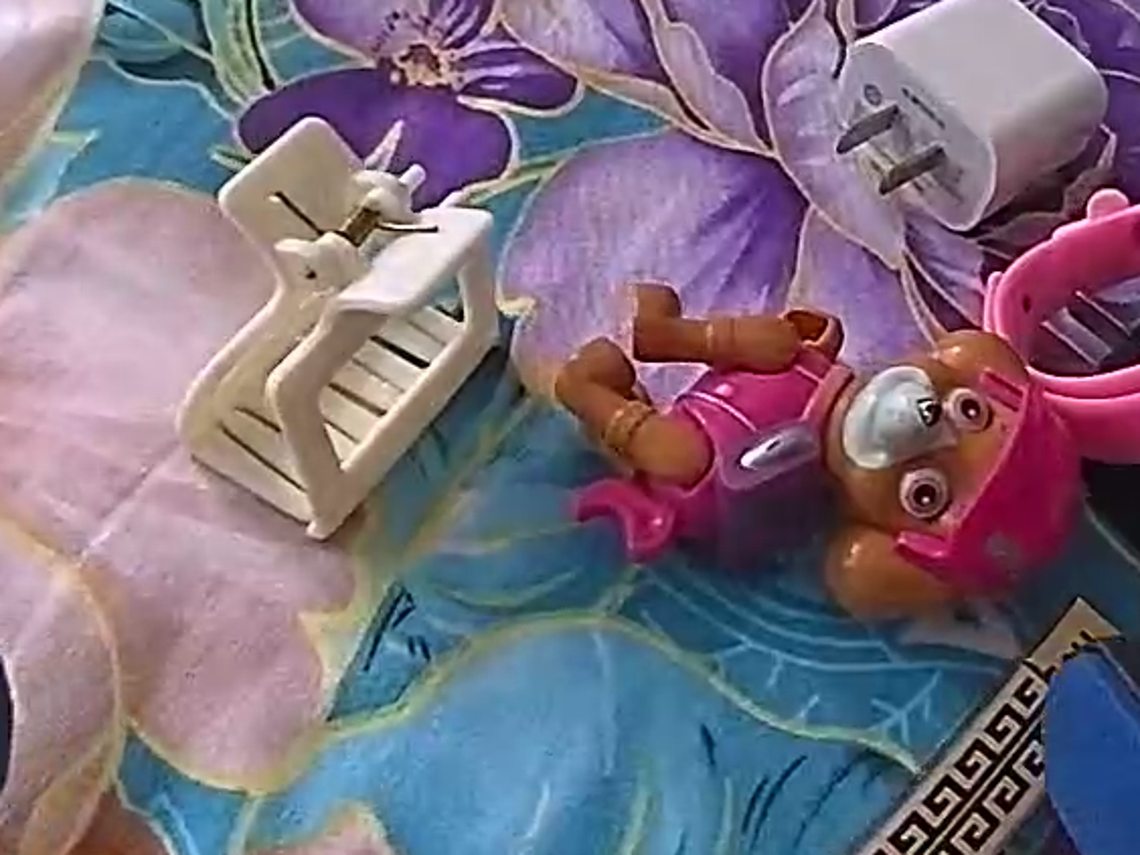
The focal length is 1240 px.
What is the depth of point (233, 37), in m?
0.250
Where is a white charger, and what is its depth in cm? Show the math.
Position in the image: (972, 100)
Edges: (886, 26), (1039, 180)
Apparent size = sqrt((1039 - 886)**2 + (180 - 26)**2) = 217 px
Physical size ~ 4.4 cm
Distance = focal length * physical size / apparent size = 1240 * 4.4 / 217 = 25.1 cm
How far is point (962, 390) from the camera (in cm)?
17.9
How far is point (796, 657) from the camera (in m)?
0.182
